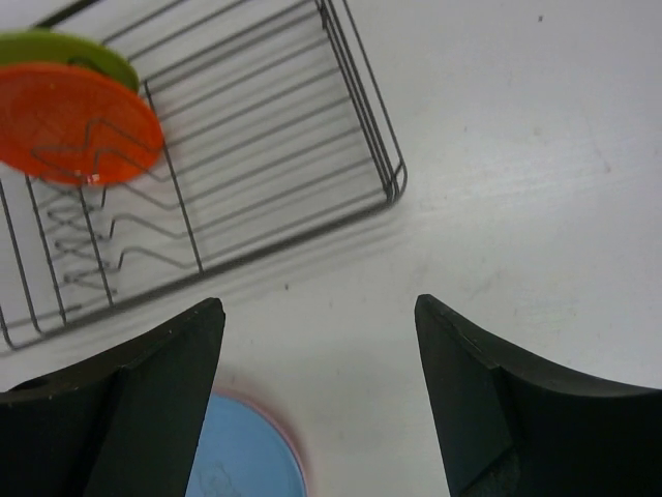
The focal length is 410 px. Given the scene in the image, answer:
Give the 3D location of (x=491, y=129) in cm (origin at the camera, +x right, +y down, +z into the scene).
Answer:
(14.2, -10.8, 36.3)

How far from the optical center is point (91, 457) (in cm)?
6.9

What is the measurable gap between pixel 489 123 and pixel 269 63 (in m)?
0.220

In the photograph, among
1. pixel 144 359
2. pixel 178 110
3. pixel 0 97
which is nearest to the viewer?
pixel 144 359

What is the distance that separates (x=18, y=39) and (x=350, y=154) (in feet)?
0.919

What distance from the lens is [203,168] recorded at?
0.417 meters

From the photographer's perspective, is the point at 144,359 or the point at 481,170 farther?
the point at 481,170

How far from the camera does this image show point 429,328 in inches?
5.04

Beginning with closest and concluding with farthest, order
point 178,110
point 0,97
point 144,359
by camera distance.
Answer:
1. point 144,359
2. point 0,97
3. point 178,110

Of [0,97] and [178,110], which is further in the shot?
[178,110]

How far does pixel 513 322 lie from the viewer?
0.354 m

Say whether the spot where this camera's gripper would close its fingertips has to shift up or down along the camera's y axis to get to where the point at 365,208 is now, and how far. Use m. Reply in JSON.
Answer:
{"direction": "up", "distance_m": 0.059}

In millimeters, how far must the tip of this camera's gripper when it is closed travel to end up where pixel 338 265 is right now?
237

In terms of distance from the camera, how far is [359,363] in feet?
1.242

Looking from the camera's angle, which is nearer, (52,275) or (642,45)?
(642,45)

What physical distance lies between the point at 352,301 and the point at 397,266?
0.053 meters

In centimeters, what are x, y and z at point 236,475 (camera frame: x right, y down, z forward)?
(-9.2, 21.4, 38.6)

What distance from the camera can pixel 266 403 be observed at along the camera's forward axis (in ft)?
1.296

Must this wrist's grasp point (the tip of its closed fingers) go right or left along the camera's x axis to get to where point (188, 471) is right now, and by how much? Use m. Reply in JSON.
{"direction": "left", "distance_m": 0.035}

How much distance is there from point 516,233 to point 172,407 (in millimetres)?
328

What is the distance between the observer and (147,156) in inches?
16.17

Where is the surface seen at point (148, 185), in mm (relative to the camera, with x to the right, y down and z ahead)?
(-195, -69, 430)

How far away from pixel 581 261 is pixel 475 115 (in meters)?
0.157

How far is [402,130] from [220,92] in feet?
0.624

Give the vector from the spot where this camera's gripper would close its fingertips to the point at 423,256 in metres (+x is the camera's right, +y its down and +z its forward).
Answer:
(0.087, -0.015, 0.221)

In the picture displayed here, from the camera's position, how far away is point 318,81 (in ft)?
1.299

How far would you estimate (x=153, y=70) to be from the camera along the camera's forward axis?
1.422ft
